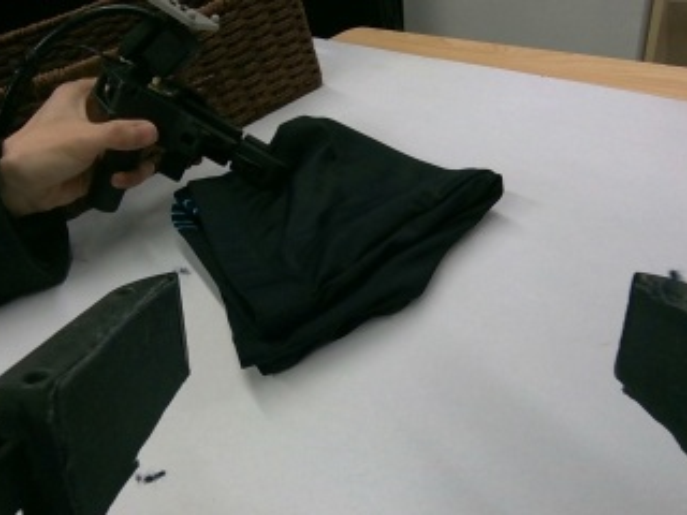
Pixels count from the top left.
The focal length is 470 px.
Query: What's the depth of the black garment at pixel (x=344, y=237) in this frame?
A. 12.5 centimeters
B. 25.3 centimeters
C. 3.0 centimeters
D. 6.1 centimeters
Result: B.
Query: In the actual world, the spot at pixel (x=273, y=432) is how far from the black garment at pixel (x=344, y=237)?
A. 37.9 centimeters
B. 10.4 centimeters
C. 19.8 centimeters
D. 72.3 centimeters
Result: B.
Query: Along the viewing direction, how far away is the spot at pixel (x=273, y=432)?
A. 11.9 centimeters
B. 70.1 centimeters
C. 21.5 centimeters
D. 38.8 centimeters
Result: C.
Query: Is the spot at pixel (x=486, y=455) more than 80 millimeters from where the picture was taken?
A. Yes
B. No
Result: A.
